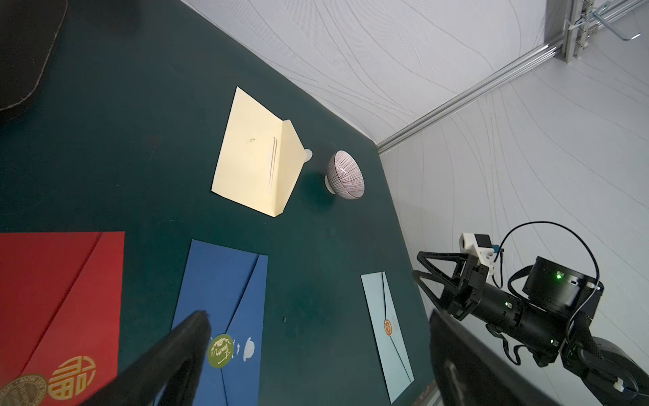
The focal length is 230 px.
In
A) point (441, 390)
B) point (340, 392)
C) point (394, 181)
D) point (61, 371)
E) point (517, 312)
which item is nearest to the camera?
point (441, 390)

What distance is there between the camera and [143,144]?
273 millimetres

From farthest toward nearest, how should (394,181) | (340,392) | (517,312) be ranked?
(394,181)
(340,392)
(517,312)

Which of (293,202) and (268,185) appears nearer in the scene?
(268,185)

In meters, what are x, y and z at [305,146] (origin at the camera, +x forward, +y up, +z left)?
(0.529, 0.106, 0.036)

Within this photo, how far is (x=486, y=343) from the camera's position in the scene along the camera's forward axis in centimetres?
60.5

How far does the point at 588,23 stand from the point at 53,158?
98.7 centimetres

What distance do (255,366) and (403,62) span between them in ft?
2.291

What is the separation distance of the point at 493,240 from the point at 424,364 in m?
0.367

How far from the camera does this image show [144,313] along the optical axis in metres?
0.219

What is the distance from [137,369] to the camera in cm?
6.4

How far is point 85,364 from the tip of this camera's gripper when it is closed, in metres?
0.222

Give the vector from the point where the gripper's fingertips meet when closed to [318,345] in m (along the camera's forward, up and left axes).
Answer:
(0.259, -0.168, 0.004)

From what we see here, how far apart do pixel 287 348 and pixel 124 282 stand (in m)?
0.210

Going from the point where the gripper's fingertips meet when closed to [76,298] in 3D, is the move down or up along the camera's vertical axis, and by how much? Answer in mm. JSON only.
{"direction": "down", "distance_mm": 31}

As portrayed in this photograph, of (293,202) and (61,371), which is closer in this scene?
(61,371)

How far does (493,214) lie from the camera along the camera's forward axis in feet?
2.152

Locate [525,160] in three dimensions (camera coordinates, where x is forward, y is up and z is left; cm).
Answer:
(63.3, 9.1, -57.0)

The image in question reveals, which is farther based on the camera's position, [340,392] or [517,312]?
[340,392]

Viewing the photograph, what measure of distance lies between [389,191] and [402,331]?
1.559 ft

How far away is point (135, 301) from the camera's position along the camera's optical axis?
8.57 inches

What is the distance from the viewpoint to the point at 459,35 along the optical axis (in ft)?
1.867

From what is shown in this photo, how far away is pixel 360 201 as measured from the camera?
24.79 inches

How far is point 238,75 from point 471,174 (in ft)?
2.321

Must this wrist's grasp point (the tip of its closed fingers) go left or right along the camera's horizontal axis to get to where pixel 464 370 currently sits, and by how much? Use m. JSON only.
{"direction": "right", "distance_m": 0.050}

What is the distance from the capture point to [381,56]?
1.926 feet

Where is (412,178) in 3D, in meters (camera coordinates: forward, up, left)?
(0.841, 0.060, -0.340)
